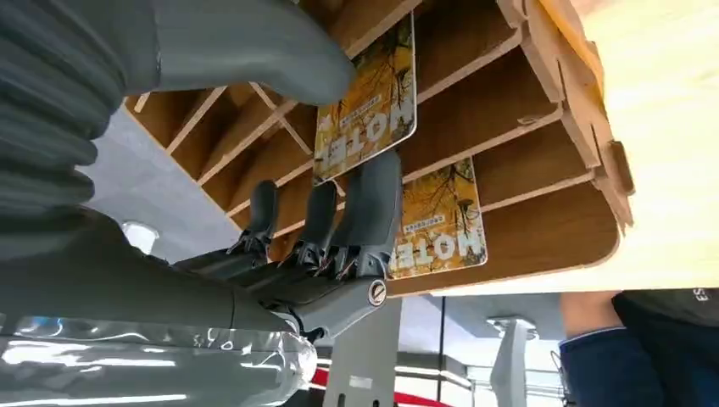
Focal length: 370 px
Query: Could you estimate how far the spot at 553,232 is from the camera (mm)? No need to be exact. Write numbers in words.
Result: One hundred sixty millimetres.
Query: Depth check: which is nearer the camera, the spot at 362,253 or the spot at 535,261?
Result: The spot at 362,253.
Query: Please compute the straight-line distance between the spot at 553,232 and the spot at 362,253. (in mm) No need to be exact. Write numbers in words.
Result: Ninety-one millimetres.
